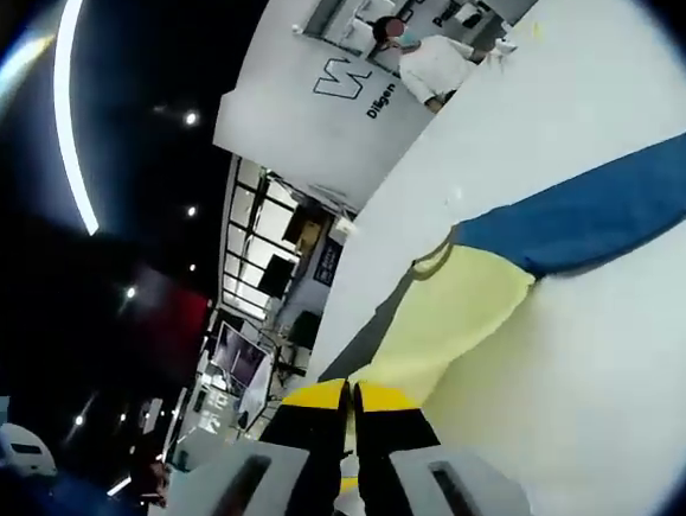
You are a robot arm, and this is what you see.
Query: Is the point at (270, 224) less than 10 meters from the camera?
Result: yes
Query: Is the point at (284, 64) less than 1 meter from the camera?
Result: no
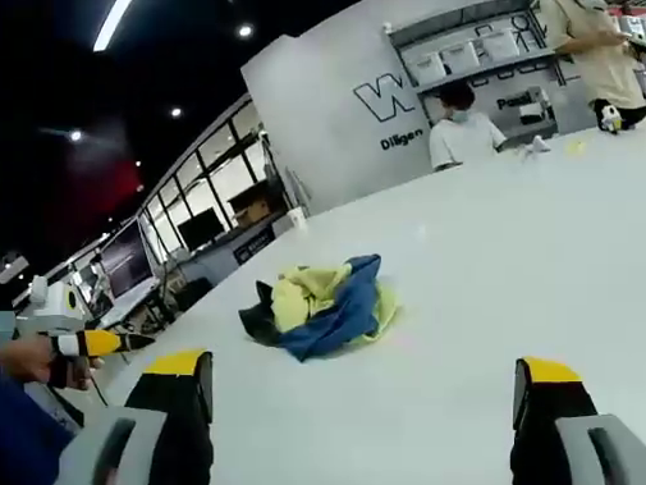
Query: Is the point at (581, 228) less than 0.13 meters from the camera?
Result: no
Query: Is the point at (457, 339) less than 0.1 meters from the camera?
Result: no
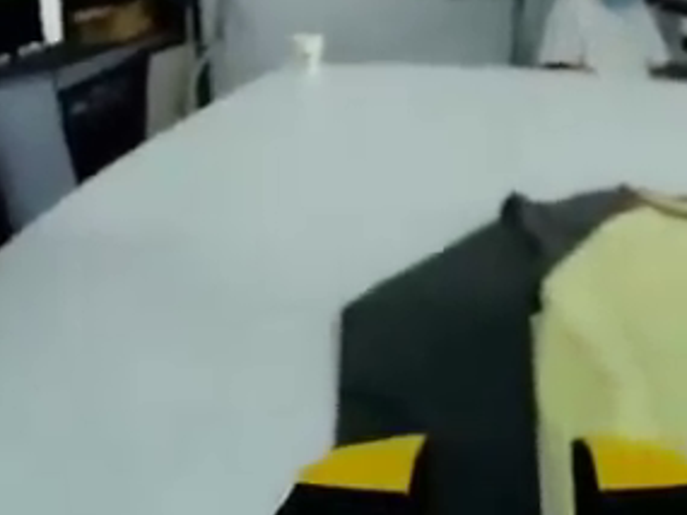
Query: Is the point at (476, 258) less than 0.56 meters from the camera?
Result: yes
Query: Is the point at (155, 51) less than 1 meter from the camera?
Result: no
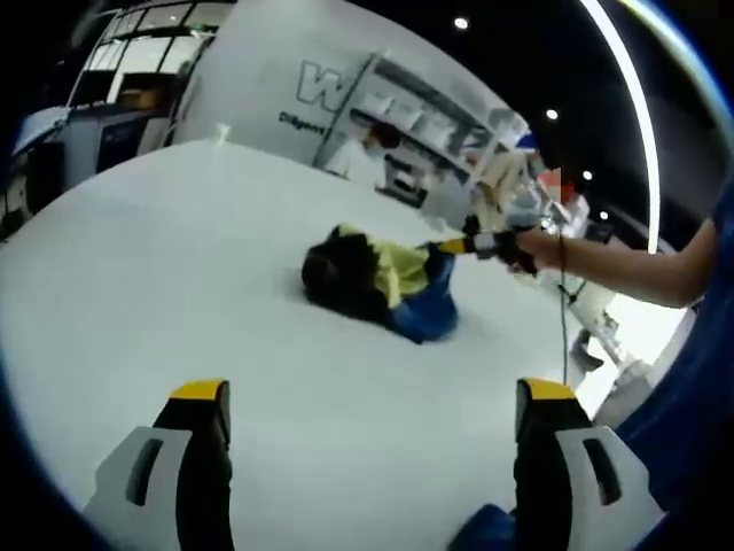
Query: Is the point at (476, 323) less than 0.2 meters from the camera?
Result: no
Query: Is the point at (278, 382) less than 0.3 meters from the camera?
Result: yes
